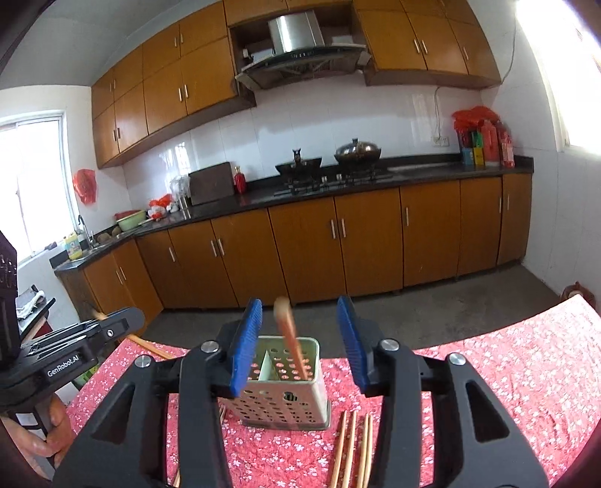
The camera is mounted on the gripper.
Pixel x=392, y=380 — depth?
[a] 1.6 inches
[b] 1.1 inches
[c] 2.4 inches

c

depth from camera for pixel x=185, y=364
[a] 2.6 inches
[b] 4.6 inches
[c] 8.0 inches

a

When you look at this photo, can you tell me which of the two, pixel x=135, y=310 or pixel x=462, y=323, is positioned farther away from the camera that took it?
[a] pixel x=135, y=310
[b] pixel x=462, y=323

b

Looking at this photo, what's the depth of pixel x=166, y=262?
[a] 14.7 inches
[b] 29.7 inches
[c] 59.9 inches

c

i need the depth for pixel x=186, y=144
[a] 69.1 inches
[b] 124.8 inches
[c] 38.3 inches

a

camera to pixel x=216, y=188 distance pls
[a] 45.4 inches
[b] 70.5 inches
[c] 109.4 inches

b

